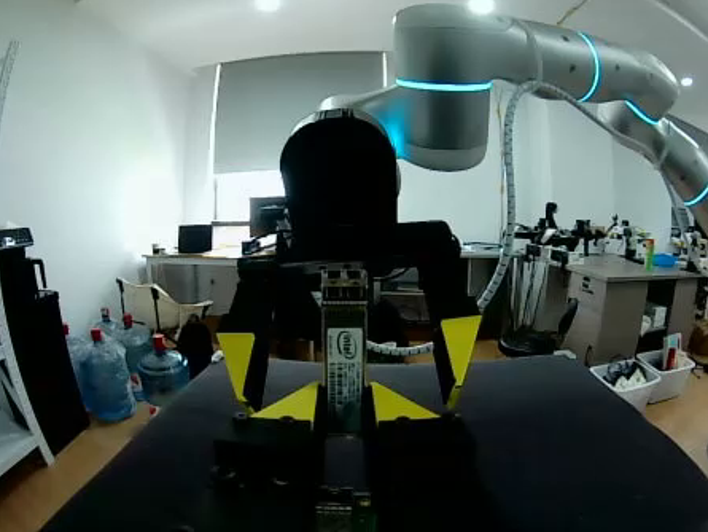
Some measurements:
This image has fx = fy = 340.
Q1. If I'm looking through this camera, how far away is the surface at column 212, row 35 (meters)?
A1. Approx. 2.13 metres

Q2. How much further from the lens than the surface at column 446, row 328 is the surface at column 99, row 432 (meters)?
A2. Approx. 1.01 metres

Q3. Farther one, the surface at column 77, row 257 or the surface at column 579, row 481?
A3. The surface at column 77, row 257

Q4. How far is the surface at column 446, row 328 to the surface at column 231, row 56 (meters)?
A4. Approx. 3.38 metres

